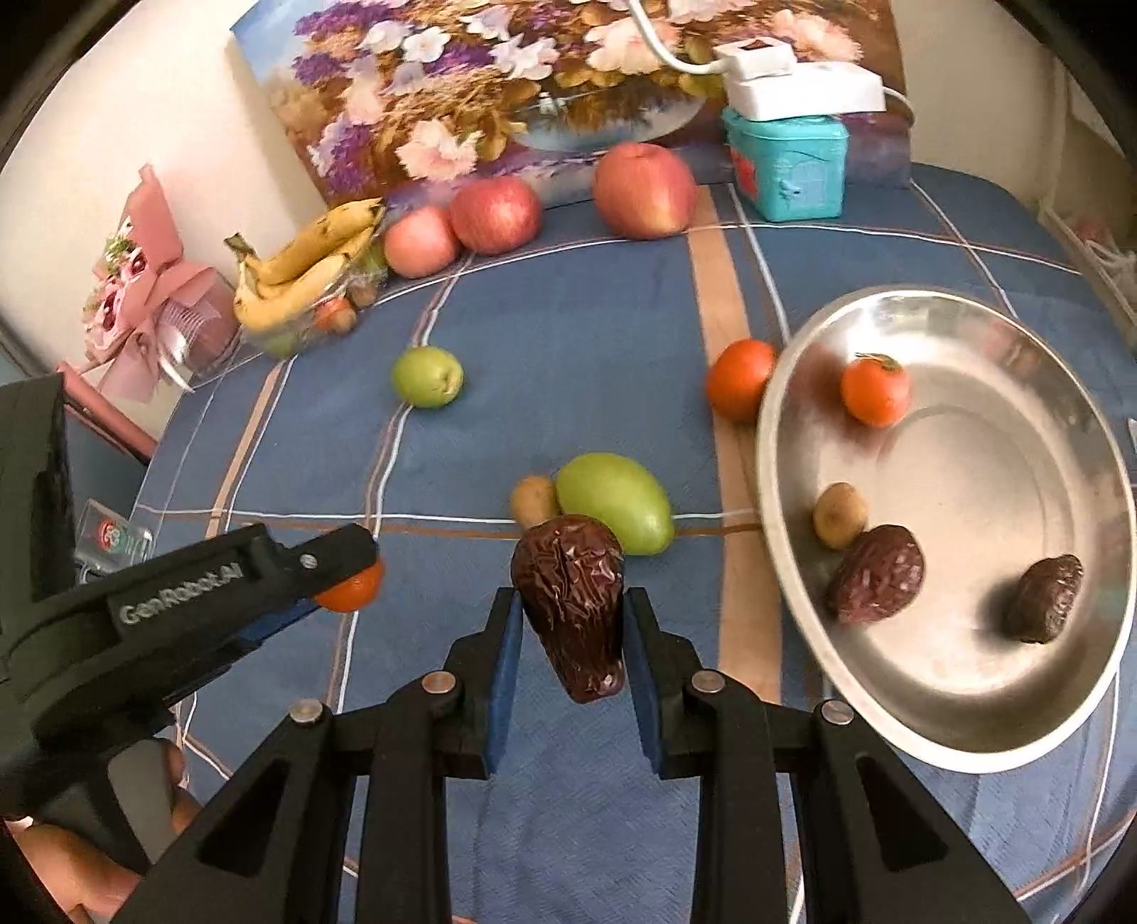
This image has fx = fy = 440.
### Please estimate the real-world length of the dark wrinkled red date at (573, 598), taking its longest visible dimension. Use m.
0.053 m.

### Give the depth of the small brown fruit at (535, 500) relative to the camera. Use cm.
18.8 cm.

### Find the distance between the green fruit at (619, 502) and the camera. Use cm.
16.6 cm.

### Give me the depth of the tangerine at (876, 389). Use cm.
15.1 cm.

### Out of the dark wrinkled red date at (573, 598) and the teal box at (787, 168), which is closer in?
The dark wrinkled red date.

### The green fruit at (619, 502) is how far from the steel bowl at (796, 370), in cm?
9.7 cm.

